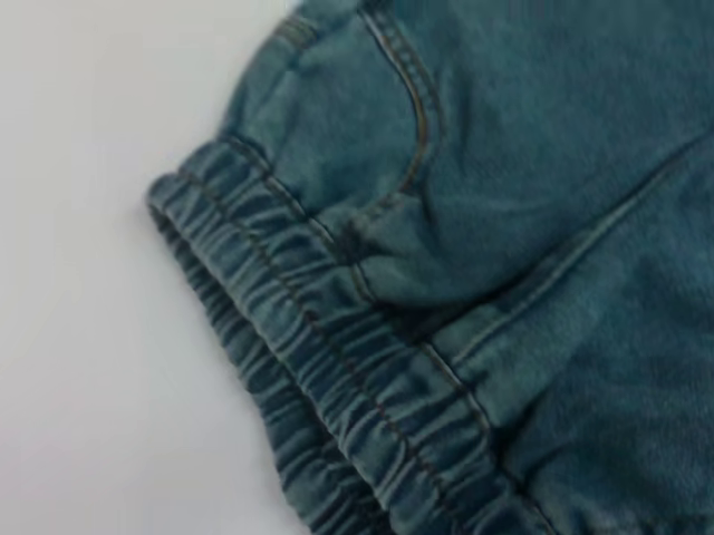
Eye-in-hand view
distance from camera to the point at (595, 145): 263 millimeters
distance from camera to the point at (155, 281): 273 millimeters
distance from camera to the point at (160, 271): 274 millimeters
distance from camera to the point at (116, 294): 273 millimeters
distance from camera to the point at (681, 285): 244 millimeters
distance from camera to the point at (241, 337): 259 millimeters
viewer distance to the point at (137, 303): 271 millimeters
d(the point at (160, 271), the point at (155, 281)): 4 millimeters
